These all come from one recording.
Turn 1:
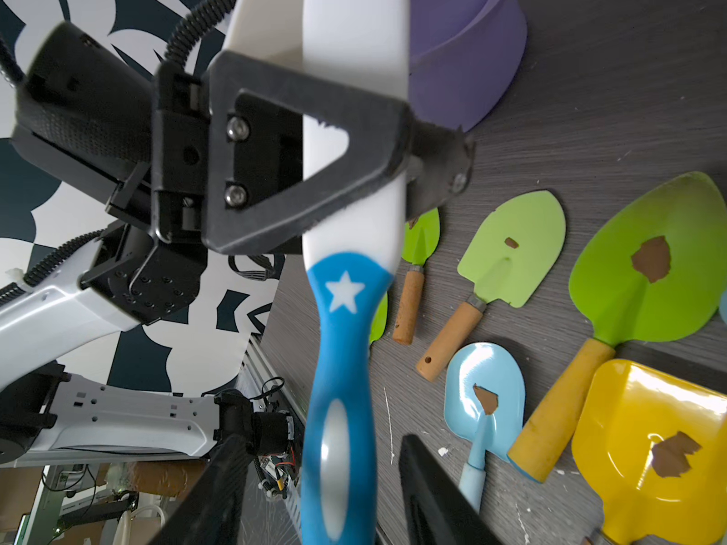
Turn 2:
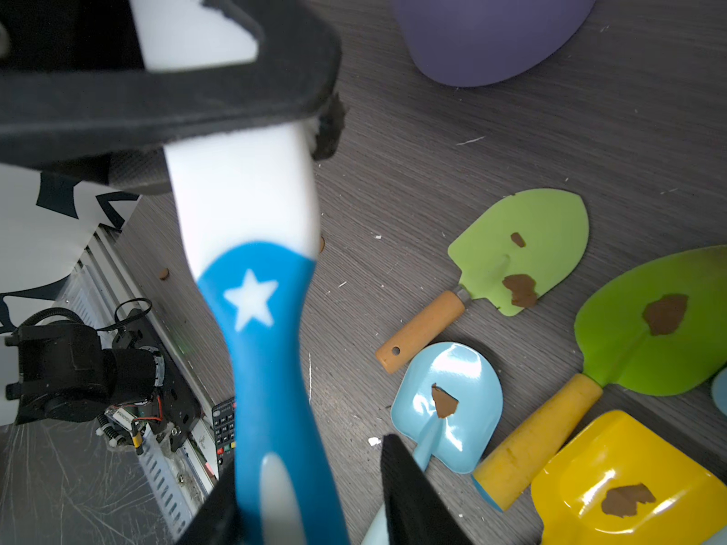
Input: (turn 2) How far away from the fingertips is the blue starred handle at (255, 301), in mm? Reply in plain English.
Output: 55 mm in a straight line.
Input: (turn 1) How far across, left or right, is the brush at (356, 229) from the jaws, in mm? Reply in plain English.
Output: I'd say 8 mm to the right.
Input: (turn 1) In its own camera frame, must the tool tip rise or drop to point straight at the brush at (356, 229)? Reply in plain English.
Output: Up, in the image.
